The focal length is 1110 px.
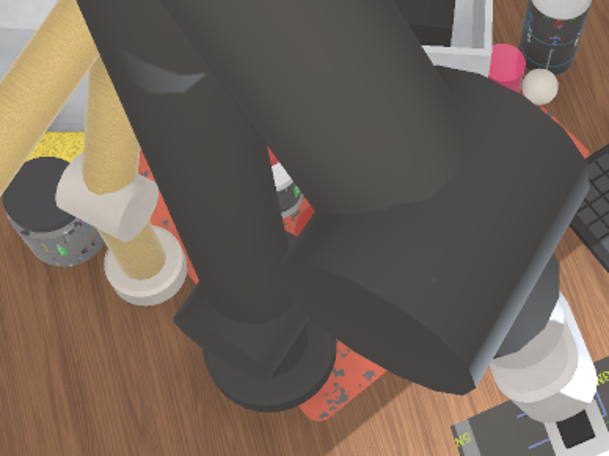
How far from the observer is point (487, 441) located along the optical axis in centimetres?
72.8

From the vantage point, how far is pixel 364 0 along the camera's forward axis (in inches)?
16.56

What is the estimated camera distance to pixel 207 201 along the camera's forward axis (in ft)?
2.326

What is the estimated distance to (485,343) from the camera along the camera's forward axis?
1.458ft

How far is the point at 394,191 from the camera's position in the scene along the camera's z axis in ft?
1.434

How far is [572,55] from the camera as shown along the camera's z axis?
47.31 inches

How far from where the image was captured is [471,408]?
42.81 inches

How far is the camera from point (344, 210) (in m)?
0.447

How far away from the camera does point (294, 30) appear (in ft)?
1.345
